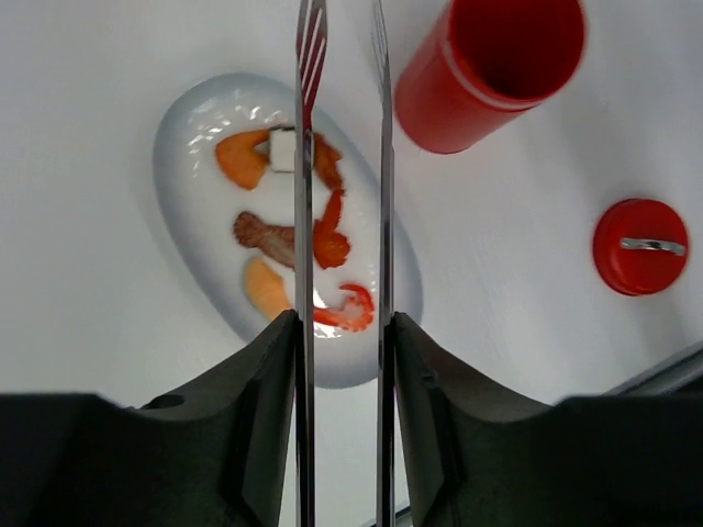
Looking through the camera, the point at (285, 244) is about 41.3 cm away.
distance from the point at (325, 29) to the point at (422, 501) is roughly 44.6 cm
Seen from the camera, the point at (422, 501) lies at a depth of 9.2 cm.
